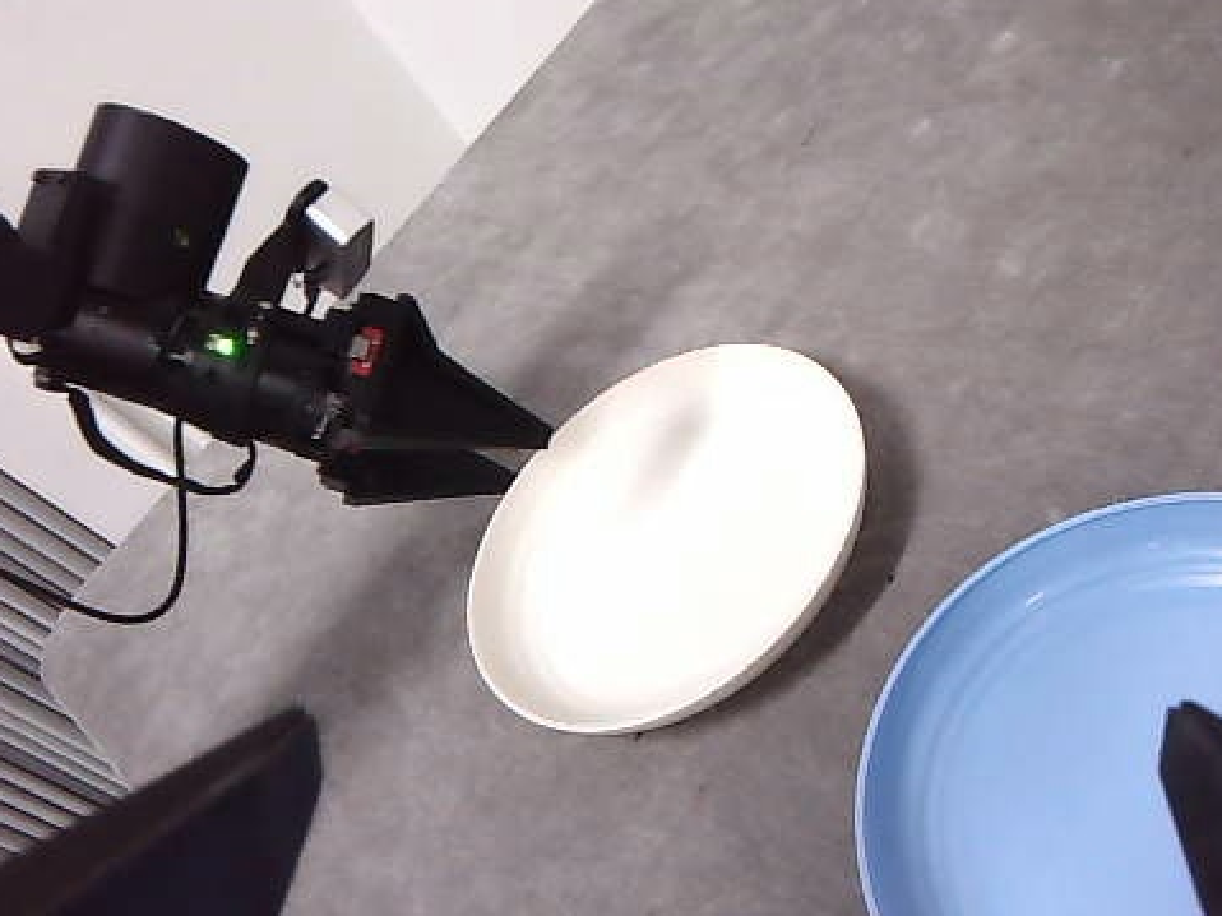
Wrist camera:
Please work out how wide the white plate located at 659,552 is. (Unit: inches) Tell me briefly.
Around 7.5 inches across.

